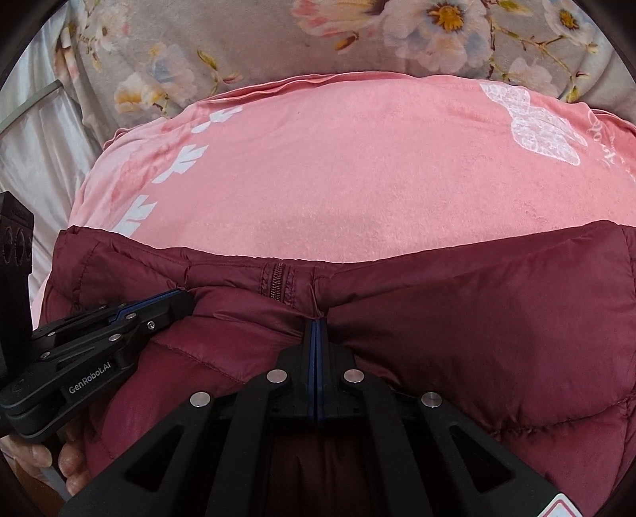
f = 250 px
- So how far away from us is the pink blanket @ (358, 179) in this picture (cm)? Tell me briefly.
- I'd estimate 20.5 centimetres.
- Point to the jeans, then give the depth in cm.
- I'd need a view that shows the jeans, and this one doesn't.
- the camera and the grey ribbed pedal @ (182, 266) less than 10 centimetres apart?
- I can't spot any grey ribbed pedal.
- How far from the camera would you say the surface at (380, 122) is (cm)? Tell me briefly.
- 25.8 centimetres.
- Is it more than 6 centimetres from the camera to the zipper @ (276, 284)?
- Yes.
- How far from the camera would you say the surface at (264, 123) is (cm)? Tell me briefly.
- Depth: 34.8 centimetres.
